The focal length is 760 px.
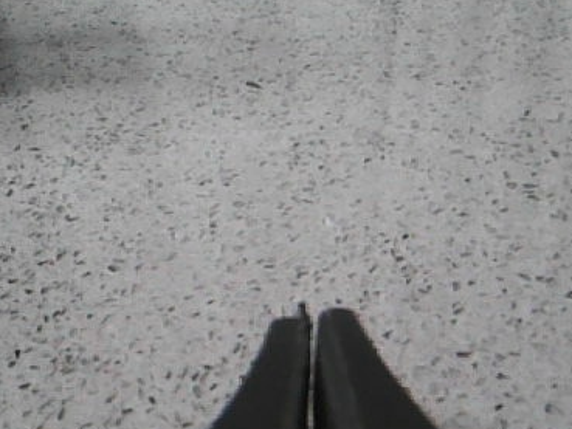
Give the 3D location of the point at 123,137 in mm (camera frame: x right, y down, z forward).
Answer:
(-51, -24, 240)

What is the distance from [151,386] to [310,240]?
0.178 ft

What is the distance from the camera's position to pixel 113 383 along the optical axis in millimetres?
167

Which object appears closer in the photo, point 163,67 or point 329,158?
point 329,158

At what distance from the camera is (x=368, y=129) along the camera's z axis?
230mm

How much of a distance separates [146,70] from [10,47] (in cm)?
6.2

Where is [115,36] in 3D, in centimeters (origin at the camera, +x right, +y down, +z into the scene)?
(-6.6, -6.9, 29.3)

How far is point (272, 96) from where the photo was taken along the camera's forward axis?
9.79 inches

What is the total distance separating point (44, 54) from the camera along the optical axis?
287 millimetres

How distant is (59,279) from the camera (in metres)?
0.194

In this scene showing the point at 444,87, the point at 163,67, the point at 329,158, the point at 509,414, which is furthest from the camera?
the point at 163,67

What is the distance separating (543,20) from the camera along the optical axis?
27.0 cm

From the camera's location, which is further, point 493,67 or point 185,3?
point 185,3

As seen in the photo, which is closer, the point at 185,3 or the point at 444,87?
the point at 444,87

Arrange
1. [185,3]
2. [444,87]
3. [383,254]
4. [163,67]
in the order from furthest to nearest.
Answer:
1. [185,3]
2. [163,67]
3. [444,87]
4. [383,254]

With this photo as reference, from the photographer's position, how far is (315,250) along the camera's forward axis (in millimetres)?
192

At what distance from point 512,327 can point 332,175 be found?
0.070 meters

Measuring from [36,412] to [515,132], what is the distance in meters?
0.147

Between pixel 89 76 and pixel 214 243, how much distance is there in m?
0.107

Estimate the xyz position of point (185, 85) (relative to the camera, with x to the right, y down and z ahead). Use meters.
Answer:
(-0.035, -0.044, 0.259)

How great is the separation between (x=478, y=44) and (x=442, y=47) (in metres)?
0.013

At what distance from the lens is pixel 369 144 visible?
223 millimetres

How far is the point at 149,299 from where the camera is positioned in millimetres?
185
